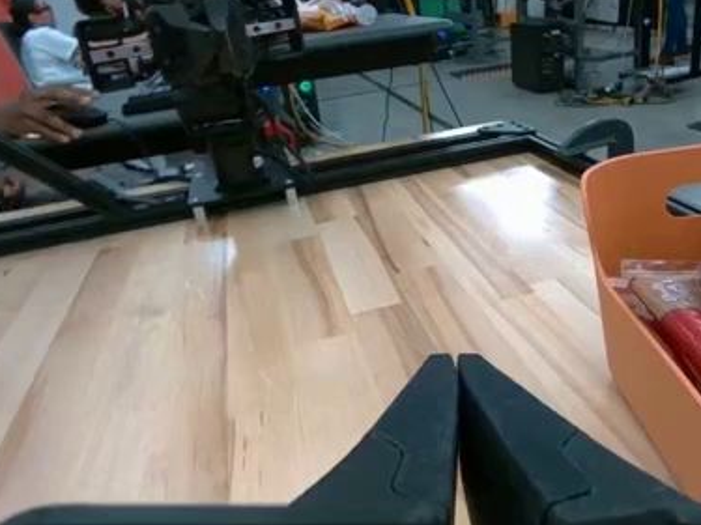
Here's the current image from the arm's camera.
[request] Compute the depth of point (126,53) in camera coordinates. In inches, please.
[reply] About 20.4 in
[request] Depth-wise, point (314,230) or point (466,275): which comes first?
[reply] Point (466,275)
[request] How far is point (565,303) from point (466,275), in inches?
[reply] About 3.6 in
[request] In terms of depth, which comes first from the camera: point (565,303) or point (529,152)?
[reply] Point (565,303)
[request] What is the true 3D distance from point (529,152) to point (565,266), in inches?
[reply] About 13.0 in
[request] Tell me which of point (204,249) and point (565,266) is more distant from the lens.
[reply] Point (204,249)
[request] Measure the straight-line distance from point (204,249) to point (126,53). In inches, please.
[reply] About 7.9 in
